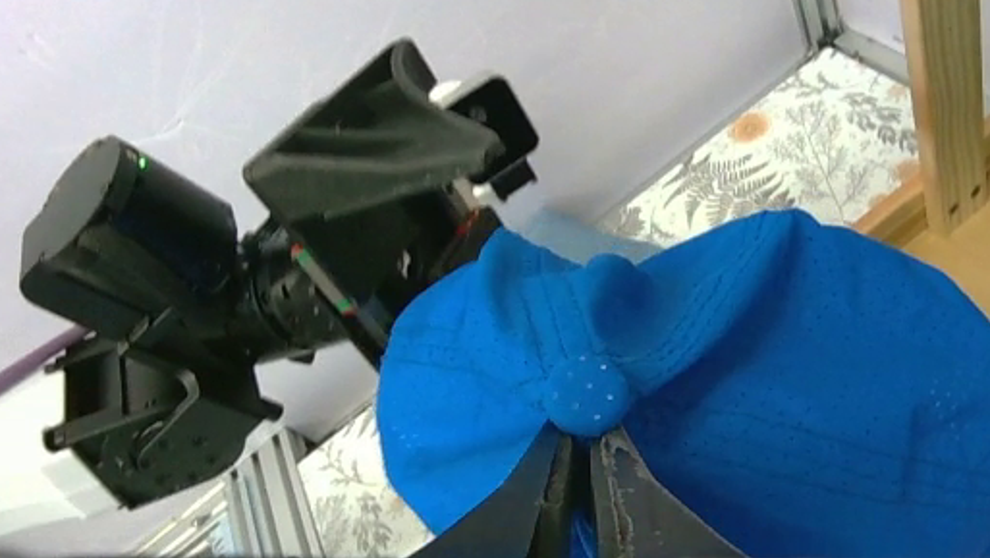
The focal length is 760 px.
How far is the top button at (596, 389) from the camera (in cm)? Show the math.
Real size ~ 1.6 cm
Edge pixels: (546, 415), (624, 376)
Apparent size = sqrt((624 - 546)**2 + (415 - 376)**2) = 87 px
Depth = focal length * real size / apparent size = 760 * 1.6 / 87 = 14.0 cm
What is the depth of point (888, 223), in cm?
58.5
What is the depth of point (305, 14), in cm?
58.5
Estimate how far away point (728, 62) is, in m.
0.801
